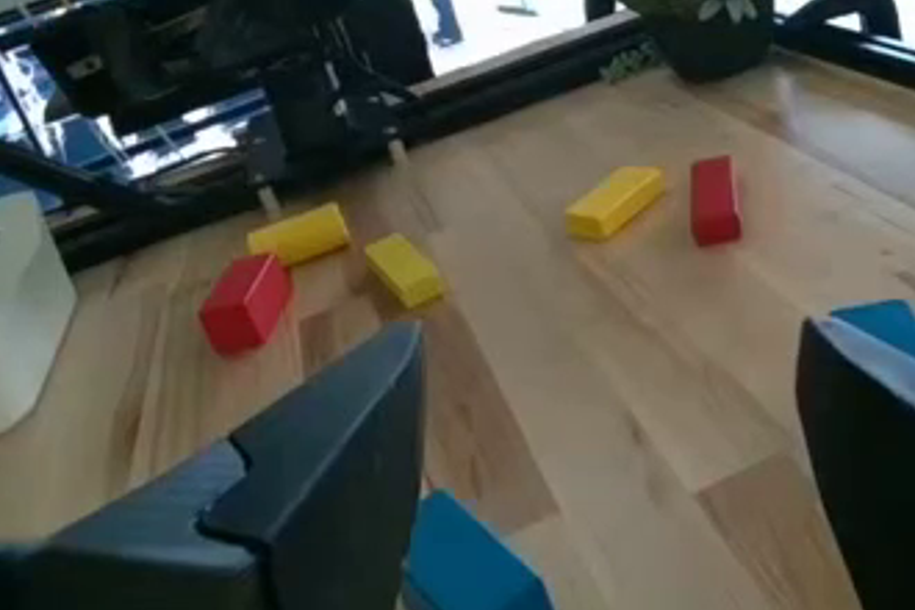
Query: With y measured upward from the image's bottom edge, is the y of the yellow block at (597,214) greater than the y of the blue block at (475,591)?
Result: yes
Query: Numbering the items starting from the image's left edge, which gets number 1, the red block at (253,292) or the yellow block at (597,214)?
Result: the red block
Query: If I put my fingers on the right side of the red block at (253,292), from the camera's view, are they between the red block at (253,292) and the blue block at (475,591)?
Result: yes
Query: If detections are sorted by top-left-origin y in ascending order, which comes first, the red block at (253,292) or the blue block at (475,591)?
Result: the red block
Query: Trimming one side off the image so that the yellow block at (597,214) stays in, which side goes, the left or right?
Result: left
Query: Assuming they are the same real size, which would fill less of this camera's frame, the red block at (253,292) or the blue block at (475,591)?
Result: the red block
